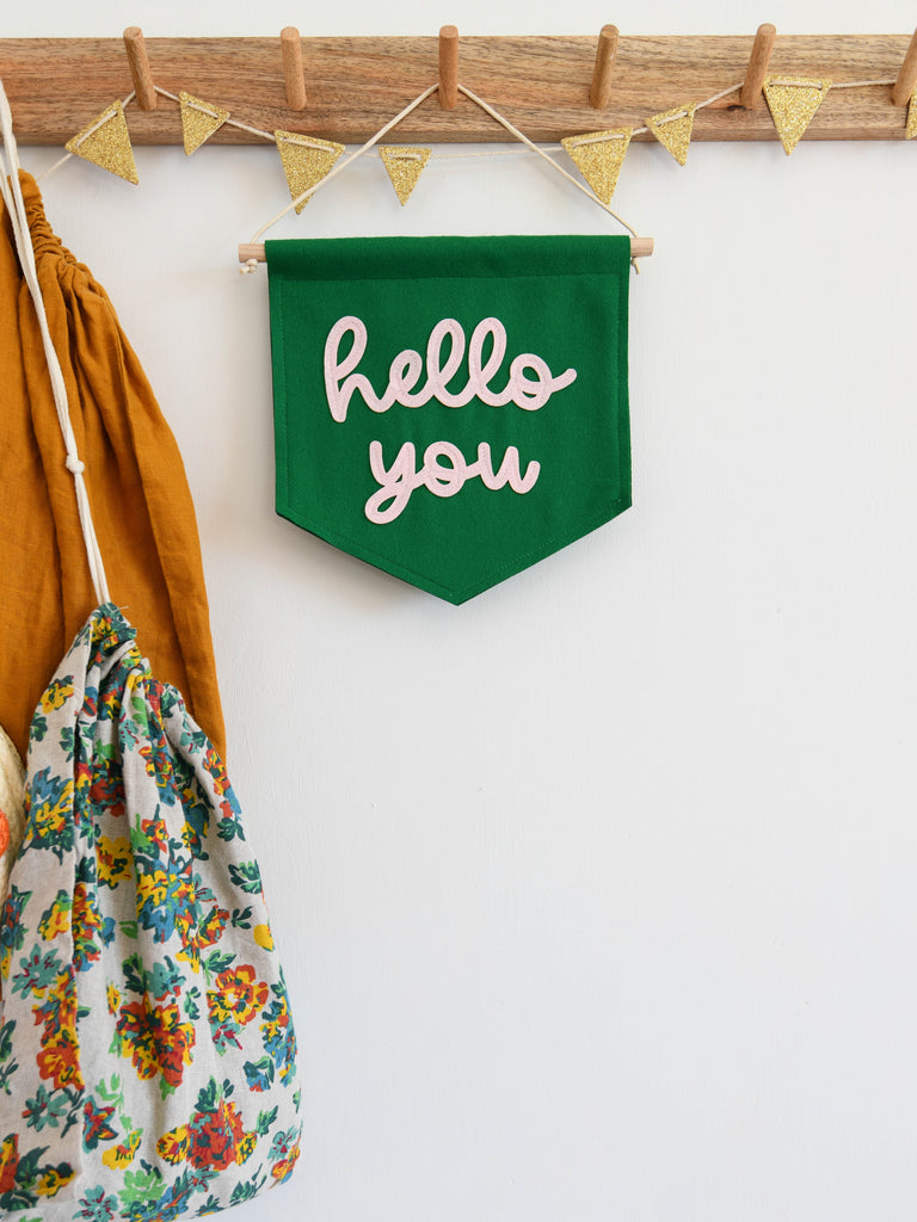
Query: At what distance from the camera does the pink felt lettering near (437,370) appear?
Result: roughly 810 mm
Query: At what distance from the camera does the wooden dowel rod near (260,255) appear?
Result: roughly 801 mm
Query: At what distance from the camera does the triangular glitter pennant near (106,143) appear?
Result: roughly 796 mm
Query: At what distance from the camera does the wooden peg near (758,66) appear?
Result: roughly 796 mm
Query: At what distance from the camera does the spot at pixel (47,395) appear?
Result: roughly 776 mm
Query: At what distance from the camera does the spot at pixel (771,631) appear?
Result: roughly 857 mm
